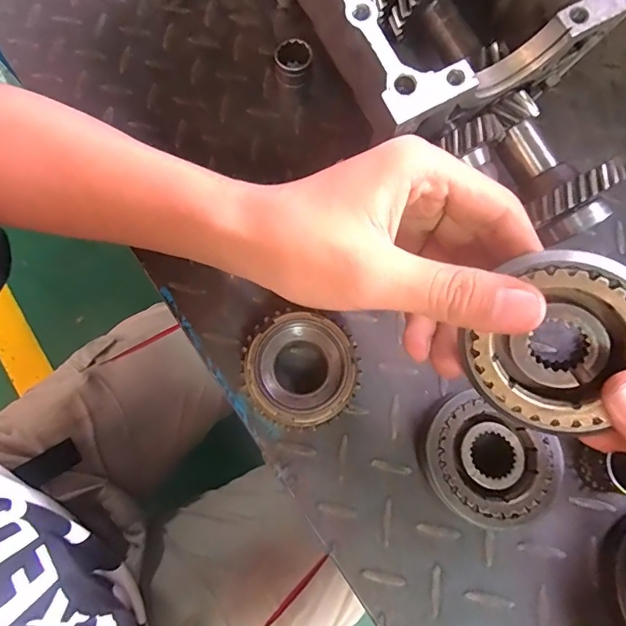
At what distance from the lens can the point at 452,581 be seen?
0.255 m

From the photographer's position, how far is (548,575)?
0.846ft

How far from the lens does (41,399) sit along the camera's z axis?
539mm

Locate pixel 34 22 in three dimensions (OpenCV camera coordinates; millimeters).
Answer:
(-223, -233, 320)

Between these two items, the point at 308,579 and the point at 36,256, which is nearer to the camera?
the point at 308,579

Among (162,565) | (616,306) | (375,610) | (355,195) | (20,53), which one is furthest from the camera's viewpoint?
(162,565)

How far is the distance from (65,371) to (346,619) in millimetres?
442

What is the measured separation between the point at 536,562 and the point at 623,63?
34.8 centimetres

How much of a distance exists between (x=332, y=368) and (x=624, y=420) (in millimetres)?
135

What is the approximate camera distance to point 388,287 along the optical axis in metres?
0.171

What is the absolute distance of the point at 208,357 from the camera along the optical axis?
274mm

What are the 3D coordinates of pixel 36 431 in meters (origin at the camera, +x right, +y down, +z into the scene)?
(-0.329, 0.139, 0.515)

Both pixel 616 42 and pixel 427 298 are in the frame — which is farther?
pixel 616 42

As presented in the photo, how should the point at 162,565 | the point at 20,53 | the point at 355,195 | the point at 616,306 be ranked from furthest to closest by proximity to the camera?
the point at 162,565
the point at 20,53
the point at 355,195
the point at 616,306

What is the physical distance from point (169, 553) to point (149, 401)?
0.176 metres

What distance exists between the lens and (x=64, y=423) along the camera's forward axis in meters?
0.521

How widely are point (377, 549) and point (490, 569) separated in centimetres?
6.1

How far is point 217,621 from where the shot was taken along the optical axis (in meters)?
0.476

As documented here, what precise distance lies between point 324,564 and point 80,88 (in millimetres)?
505

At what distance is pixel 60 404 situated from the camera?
526 millimetres

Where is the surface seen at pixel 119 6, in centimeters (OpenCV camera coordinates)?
(-15.4, -24.5, 32.2)

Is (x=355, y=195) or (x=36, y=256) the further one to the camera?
(x=36, y=256)

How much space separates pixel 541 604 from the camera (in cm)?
25.5
